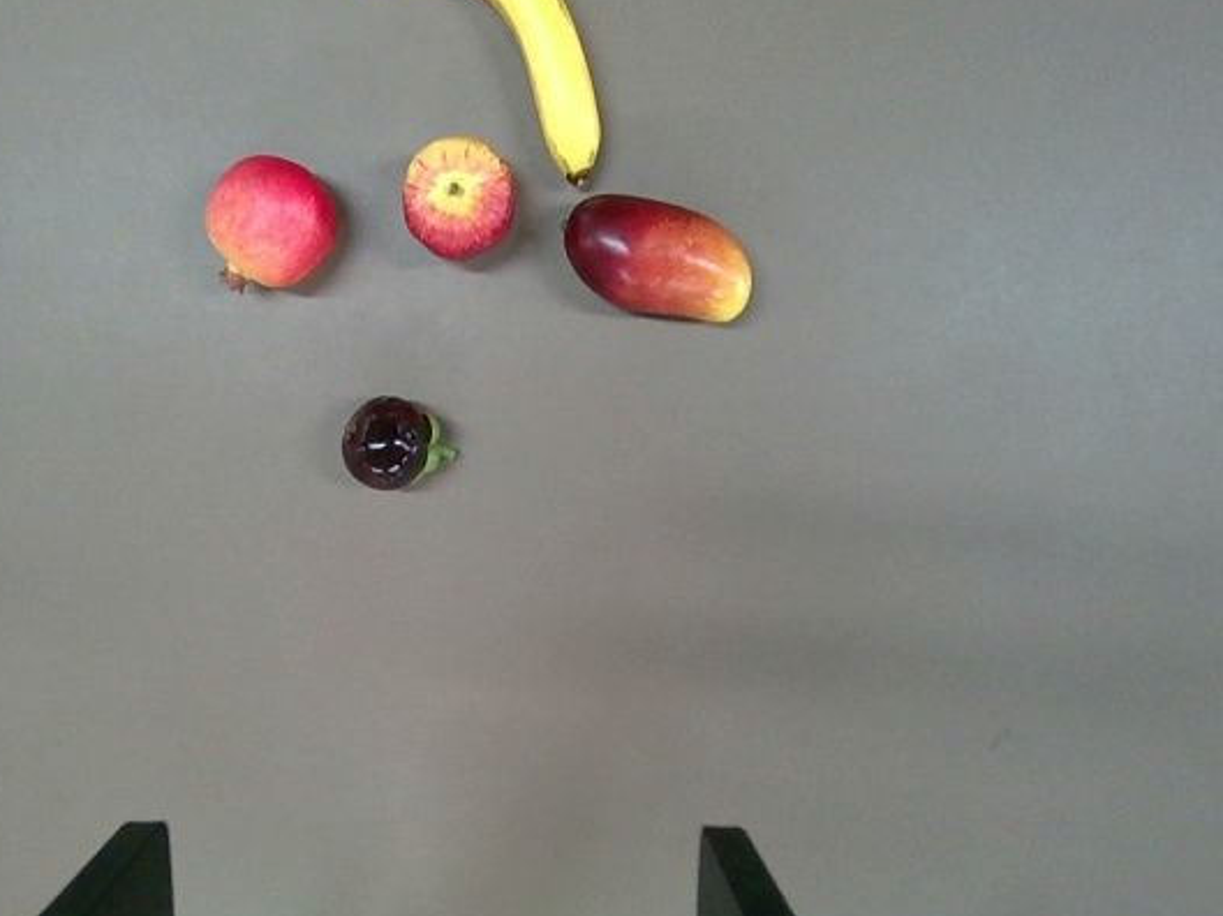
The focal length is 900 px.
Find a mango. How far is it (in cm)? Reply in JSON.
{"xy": [662, 257], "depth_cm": 54.3}
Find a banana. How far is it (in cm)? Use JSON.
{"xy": [542, 65], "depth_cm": 54.6}
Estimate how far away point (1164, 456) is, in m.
0.600
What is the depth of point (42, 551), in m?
0.663
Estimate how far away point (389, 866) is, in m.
0.698
